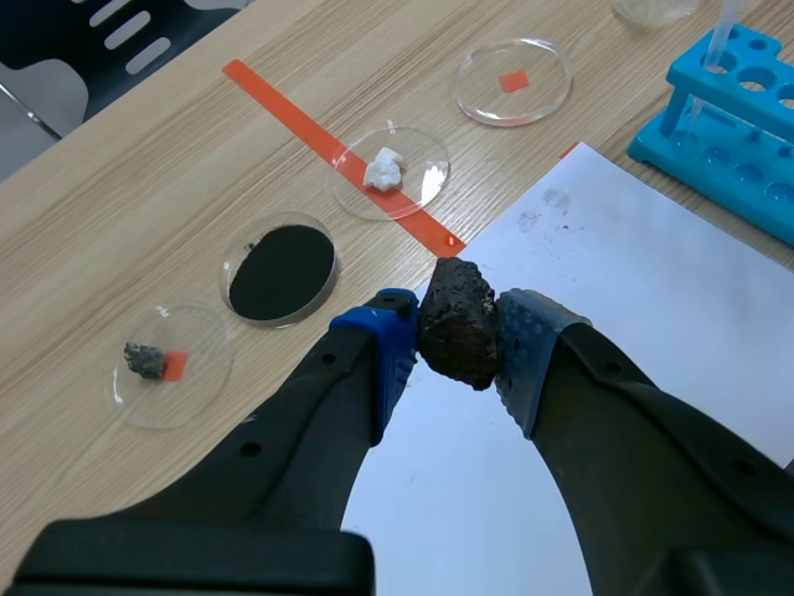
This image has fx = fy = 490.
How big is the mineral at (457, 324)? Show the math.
Real span ~ 3.8 cm
Opposite edges: (457, 258), (457, 380)
Span in the image = 380 - 258 = 122 px
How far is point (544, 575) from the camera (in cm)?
24.2
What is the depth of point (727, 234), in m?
0.300
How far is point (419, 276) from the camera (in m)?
0.330
